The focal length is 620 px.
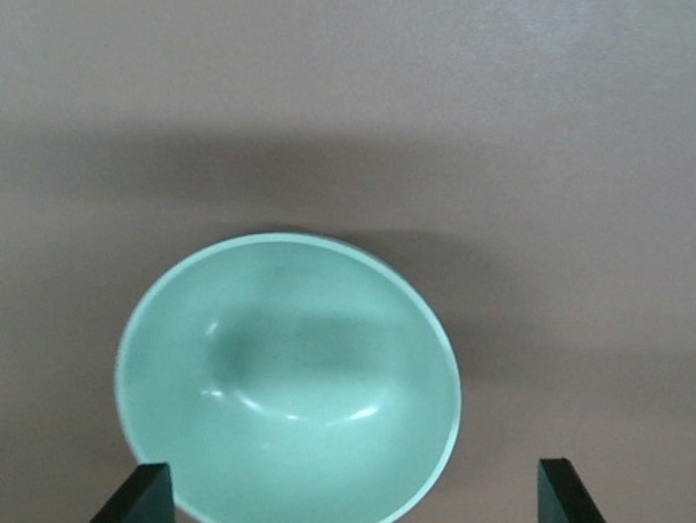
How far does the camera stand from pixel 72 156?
0.279 metres

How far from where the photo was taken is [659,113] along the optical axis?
245mm

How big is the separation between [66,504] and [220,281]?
0.155 meters

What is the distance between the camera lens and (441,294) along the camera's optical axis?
0.279 m

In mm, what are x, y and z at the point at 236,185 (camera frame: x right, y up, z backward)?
(-48, 33, -275)

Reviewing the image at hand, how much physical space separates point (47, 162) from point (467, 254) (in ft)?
0.620

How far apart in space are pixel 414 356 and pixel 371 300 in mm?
31

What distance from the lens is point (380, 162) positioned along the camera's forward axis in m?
0.265

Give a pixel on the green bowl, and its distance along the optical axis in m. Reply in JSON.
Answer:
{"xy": [292, 387], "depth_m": 0.295}

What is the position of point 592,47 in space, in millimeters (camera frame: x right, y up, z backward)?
(99, 87, -242)

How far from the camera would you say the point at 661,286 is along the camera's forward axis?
0.871 feet

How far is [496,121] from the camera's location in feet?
0.834

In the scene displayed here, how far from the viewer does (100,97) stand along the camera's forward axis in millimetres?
271

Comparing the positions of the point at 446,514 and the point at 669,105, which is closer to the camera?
the point at 669,105

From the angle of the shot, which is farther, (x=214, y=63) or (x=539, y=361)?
(x=539, y=361)

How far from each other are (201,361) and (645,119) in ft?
0.723

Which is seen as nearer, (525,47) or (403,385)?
(525,47)

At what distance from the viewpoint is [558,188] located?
0.259 meters
